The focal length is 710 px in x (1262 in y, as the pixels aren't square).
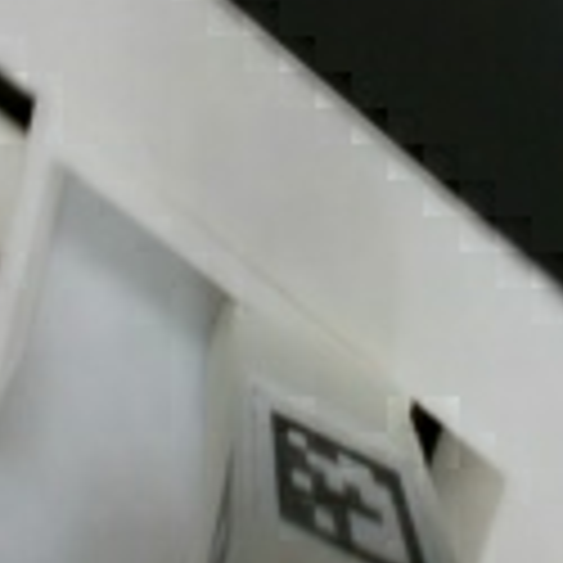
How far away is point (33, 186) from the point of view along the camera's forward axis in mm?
119

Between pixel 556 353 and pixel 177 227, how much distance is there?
69mm

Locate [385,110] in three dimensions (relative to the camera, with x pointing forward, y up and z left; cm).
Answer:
(14.8, 2.0, -2.2)

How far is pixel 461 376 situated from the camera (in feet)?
0.42

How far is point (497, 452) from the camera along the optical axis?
130 mm

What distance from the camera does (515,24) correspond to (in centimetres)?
14.8

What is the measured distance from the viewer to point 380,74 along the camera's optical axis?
0.482ft

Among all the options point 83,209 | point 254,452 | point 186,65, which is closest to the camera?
point 254,452

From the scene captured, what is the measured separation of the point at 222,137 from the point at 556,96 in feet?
0.25

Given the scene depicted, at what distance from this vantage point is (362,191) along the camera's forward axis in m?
0.12

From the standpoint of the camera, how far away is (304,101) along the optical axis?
0.12 m

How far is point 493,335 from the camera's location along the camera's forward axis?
12.7 centimetres

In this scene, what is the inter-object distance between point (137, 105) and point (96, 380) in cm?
4.6

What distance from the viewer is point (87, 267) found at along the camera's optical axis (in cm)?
14.7

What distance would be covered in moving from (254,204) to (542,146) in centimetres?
6.9

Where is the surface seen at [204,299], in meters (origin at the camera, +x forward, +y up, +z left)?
(0.149, -0.002, 0.016)

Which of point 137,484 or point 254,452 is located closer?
point 254,452

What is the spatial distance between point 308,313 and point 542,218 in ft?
0.20

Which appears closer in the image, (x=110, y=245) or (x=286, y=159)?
(x=286, y=159)

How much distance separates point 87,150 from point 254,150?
2.7 cm

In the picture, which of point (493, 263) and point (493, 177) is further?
point (493, 177)

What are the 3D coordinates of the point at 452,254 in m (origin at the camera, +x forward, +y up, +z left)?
(0.124, 0.003, -0.030)

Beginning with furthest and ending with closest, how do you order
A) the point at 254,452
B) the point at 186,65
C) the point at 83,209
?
the point at 83,209, the point at 186,65, the point at 254,452
